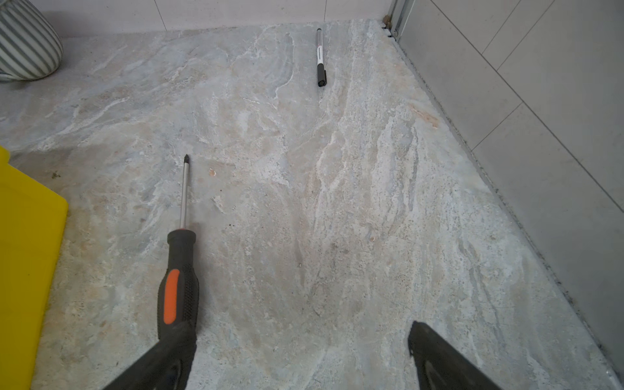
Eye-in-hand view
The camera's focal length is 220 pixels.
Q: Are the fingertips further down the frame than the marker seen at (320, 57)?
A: Yes
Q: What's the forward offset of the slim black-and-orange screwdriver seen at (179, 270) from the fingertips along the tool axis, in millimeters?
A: 80 millimeters
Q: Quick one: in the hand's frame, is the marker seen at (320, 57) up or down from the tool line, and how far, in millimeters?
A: Up by 124 millimeters
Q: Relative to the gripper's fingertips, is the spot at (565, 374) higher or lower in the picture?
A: Lower
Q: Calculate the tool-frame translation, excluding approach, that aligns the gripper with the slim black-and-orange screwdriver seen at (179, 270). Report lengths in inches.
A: Left by 4.3 inches, then down by 1.8 inches
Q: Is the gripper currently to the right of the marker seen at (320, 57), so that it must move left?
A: No
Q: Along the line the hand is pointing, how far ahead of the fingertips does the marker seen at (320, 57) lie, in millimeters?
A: 362 millimeters
